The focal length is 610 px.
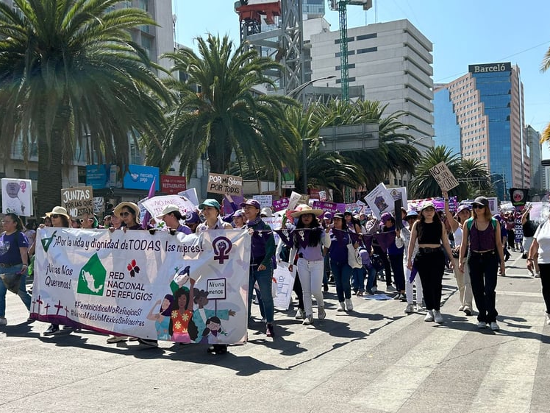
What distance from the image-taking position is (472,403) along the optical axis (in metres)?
5.01

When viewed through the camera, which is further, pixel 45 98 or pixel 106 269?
pixel 45 98

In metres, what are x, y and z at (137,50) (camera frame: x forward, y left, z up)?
(19.27, 4.34, 4.90)

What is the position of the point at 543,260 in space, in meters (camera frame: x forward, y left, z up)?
(8.21, -3.63, -0.72)

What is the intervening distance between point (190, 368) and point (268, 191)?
3122cm

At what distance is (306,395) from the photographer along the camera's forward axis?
17.5 ft

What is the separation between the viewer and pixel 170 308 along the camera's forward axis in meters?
7.27

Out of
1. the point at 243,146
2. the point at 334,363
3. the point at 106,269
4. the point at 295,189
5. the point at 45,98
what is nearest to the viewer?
the point at 334,363

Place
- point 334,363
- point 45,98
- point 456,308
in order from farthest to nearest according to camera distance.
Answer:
point 45,98
point 456,308
point 334,363

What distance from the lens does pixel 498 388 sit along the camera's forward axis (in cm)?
543

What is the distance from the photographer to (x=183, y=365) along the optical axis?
661 centimetres

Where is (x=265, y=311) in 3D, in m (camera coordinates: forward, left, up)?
(8.23, 0.13, -1.42)

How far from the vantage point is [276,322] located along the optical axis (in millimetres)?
9508

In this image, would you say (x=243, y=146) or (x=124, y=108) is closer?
(x=124, y=108)

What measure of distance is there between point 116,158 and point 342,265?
12174mm

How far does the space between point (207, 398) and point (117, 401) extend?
0.77 metres

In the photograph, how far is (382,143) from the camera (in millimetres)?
39356

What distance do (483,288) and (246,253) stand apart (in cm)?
345

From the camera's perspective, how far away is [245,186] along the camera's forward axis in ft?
118

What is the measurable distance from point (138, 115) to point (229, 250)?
44.8ft

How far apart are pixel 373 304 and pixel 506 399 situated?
20.3 ft

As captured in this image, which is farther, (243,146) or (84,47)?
(243,146)

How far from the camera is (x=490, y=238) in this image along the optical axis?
8.18 metres
